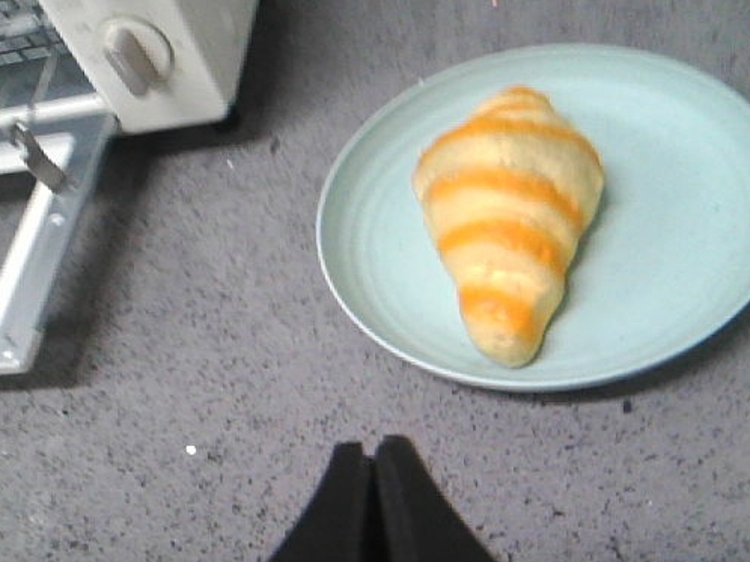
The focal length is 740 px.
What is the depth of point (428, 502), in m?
0.092
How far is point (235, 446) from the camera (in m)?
0.312
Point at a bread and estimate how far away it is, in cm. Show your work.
Location: (509, 213)
Edge pixels: (440, 256), (603, 192)
Span in pixels = sqrt((603 - 440)^2 + (256 - 192)^2) = 175 px
Physical span ≈ 7.7 cm
Depth = focal length * physical span / span in pixels = 740 * 7.7 / 175 = 32.6 cm
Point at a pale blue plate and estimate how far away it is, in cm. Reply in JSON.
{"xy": [676, 250], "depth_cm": 31.5}
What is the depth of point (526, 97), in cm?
34.9
